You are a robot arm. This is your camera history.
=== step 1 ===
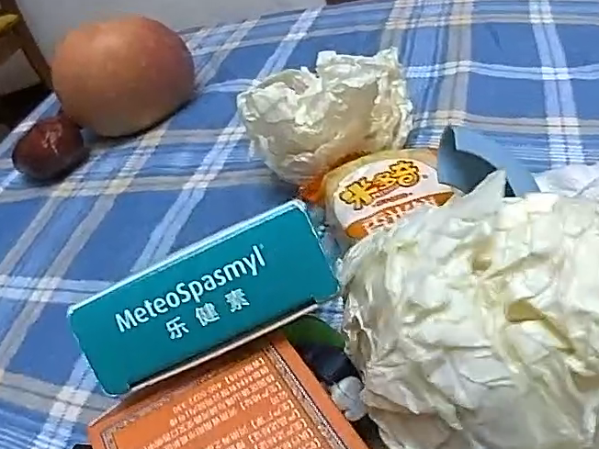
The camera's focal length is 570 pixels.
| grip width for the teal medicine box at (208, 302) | 1.8cm. |
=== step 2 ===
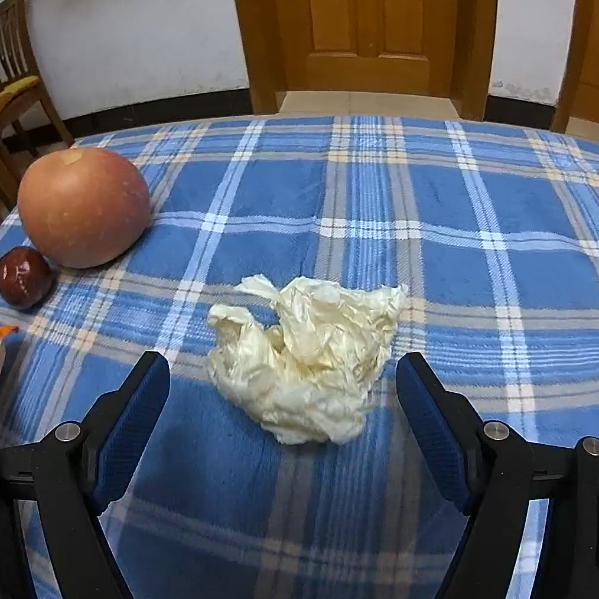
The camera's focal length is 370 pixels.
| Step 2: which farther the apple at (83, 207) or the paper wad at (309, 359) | The apple. |
